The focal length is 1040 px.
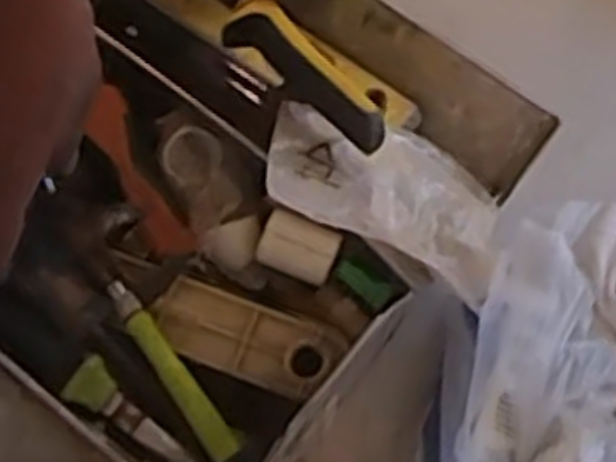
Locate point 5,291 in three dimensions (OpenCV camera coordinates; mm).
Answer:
(-138, 27, 467)

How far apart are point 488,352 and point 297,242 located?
0.328 feet

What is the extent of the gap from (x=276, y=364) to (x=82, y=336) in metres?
0.090

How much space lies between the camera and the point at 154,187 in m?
0.508

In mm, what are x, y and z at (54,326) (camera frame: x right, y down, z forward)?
(-117, 43, 471)

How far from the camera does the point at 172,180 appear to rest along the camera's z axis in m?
0.505

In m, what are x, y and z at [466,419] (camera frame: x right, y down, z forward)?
(0.070, 0.084, 0.470)

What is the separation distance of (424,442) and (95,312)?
0.162 metres

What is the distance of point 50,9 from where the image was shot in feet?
1.271

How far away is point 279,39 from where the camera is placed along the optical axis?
0.488 metres

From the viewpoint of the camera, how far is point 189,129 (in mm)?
502

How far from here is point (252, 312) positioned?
493 millimetres

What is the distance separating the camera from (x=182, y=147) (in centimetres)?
50.2

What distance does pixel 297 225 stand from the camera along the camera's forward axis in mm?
487

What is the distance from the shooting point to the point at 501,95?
21.41 inches

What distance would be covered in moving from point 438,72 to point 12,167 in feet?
0.785
